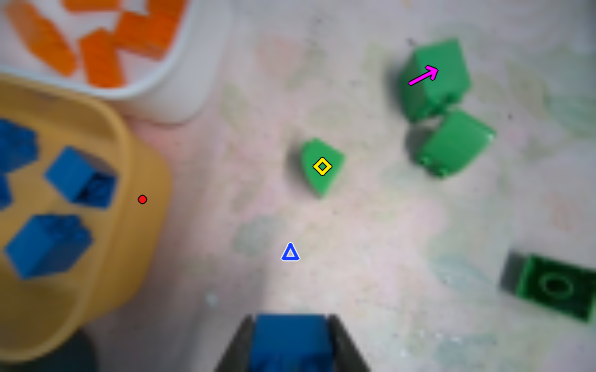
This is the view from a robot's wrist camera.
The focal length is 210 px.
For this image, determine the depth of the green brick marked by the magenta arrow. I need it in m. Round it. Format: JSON {"result_m": 0.15}
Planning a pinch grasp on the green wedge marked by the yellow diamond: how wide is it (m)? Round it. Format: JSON {"result_m": 0.03}
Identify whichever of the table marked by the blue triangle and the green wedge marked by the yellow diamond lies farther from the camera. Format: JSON {"result": "table"}
